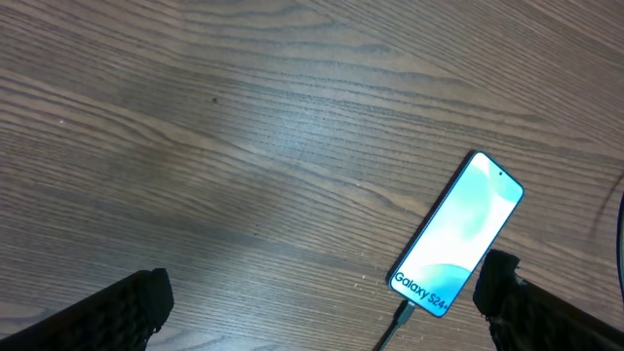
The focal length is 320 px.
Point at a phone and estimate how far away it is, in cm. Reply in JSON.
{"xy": [466, 218], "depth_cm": 30.4}
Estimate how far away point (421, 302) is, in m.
0.302
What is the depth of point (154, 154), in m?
0.240
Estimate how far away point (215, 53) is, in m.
0.241
